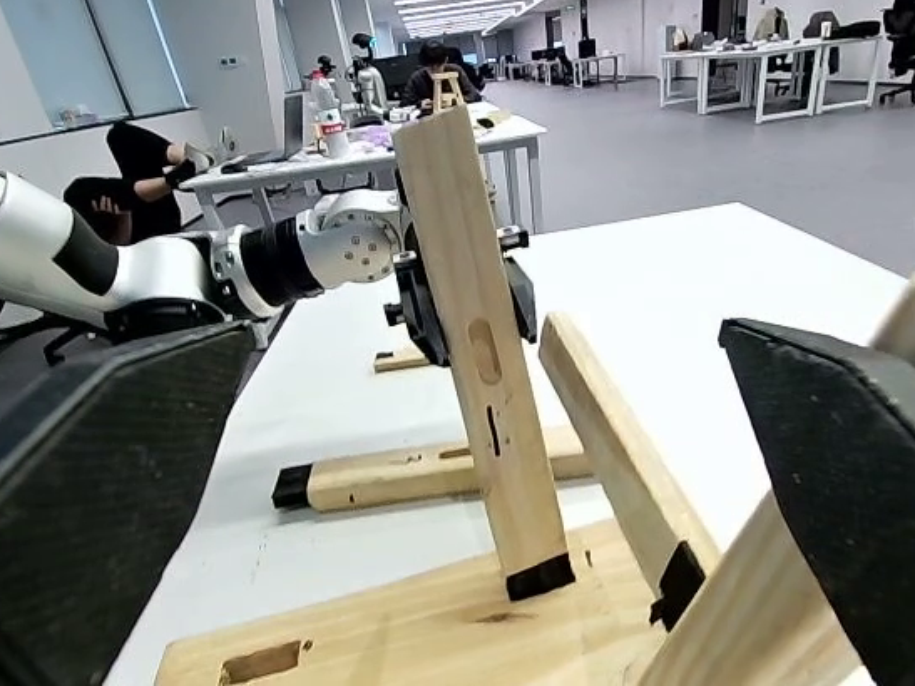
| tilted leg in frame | Yes |
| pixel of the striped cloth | Not in the image |
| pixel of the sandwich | Not visible |
